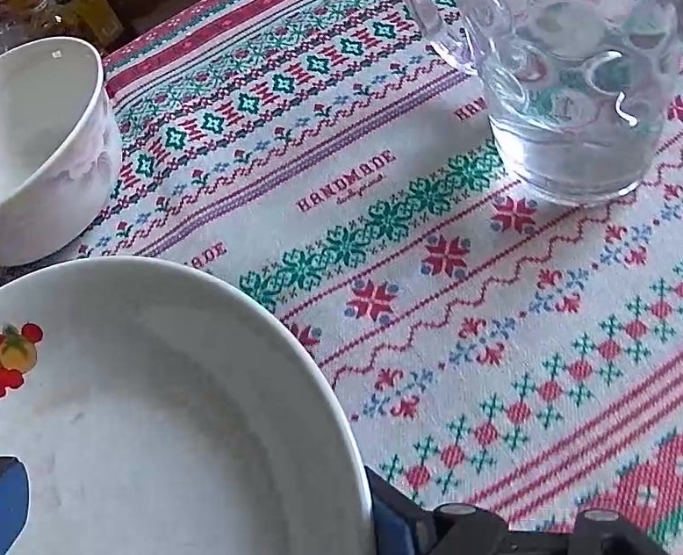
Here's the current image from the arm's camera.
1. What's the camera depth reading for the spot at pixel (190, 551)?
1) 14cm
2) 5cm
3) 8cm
1) 14cm
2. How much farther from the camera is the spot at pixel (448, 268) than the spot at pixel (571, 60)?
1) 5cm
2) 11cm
1) 5cm
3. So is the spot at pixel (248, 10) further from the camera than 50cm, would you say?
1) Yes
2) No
2) No
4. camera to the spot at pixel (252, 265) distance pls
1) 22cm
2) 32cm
1) 22cm
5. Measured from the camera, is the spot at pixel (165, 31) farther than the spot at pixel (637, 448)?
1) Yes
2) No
1) Yes
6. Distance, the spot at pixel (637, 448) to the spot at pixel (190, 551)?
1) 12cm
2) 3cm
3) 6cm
1) 12cm
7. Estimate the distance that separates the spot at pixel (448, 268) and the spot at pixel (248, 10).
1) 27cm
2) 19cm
2) 19cm
